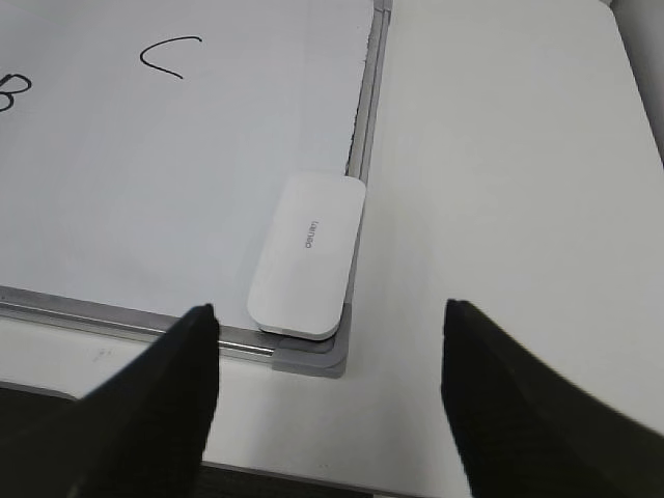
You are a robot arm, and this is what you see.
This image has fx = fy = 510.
The real width of the white eraser is roughly 6.2 centimeters.
